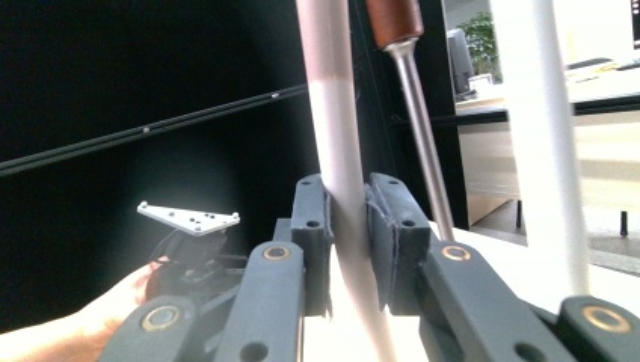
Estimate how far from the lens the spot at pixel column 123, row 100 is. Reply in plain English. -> The camera sees the spot at pixel column 123, row 100 at a depth of 1161 mm.
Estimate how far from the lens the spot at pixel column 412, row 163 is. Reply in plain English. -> The camera sees the spot at pixel column 412, row 163 at a depth of 1511 mm.
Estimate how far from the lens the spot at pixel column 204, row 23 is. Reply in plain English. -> The camera sees the spot at pixel column 204, row 23 at a depth of 1262 mm.
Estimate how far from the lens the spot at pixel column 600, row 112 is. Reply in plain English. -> The camera sees the spot at pixel column 600, row 112 at a depth of 845 mm.
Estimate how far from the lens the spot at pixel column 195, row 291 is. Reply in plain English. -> The camera sees the spot at pixel column 195, row 291 at a depth of 314 mm.
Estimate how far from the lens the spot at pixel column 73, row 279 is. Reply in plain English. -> The camera sees the spot at pixel column 73, row 279 at a depth of 1143 mm.
